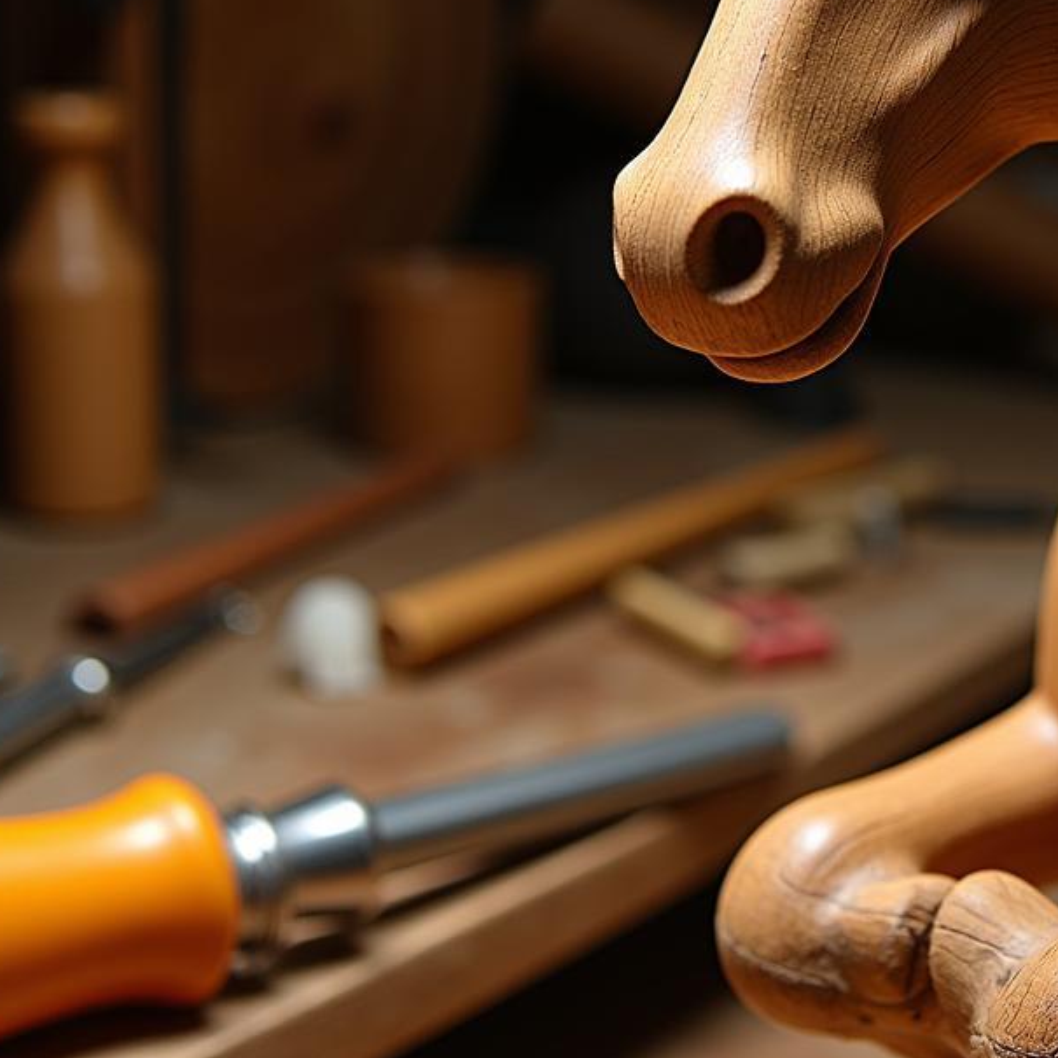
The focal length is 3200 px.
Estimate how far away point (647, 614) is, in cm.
115.4
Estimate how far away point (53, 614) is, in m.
1.149
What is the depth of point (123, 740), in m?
1.029
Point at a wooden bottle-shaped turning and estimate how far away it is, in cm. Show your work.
Pixel: (79, 324)
Endpoints: (69, 95), (86, 513)
Apparent size = √((86 − 69)² + (513 − 95)²) = 418 px
True size ≈ 16.5 cm
Distance from the camera = focal length × true size / apparent size = 3200 × 16.5 / 418 = 126.3 cm
